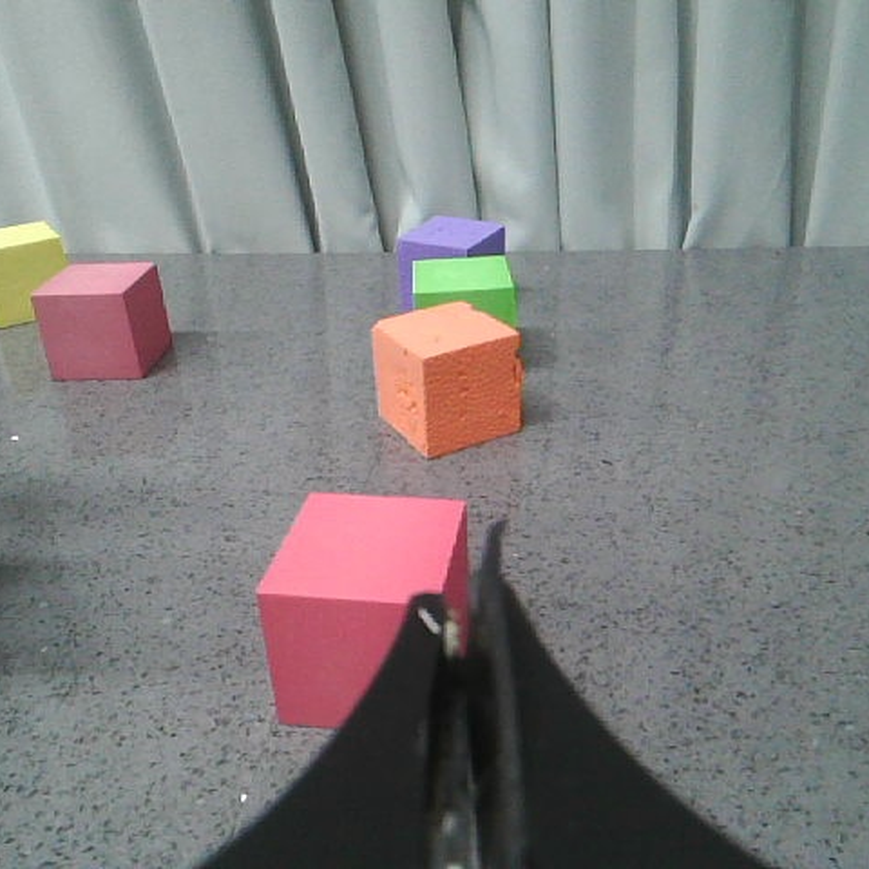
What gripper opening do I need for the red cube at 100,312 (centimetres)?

8.0

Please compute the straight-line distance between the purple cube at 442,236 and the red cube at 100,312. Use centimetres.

23.6

